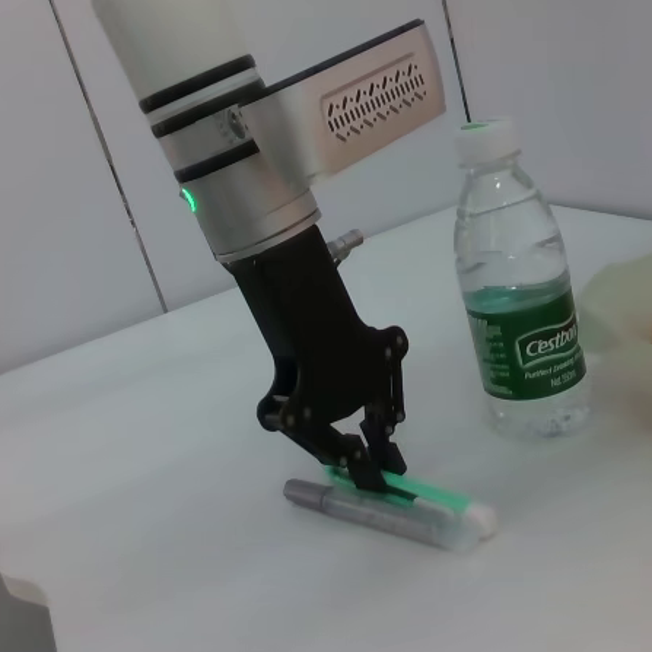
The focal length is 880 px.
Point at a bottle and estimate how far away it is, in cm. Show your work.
Position in the image: (514, 277)
Endpoints: (486, 122), (542, 436)
Size in pixels = √((542 - 486)² + (436 - 122)²) = 319 px
Actual size ≈ 17.7 cm
Distance = focal length · actual size / size in pixels = 880 · 17.7 / 319 = 48.8 cm
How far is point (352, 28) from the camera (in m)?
0.96
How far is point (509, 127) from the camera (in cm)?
44.8
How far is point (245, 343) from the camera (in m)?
0.79
